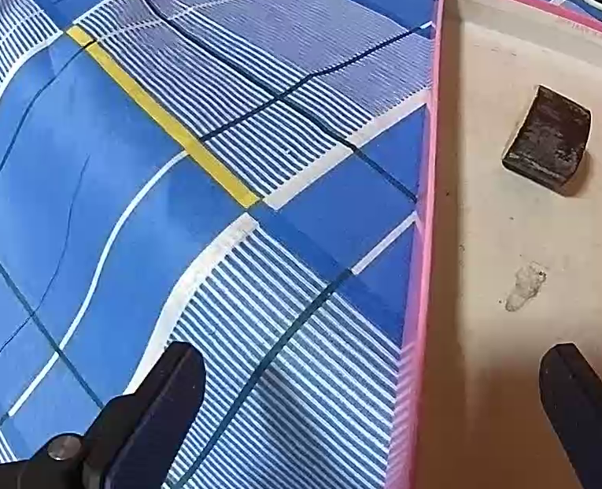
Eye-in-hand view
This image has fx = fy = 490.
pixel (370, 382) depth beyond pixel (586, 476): 2.5 inches
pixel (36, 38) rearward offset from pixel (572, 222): 2.1 inches
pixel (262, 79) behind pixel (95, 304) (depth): 1.1 inches
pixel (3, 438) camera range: 6.6 inches
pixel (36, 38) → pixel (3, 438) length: 8.1 inches
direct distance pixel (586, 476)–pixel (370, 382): 2.8 inches
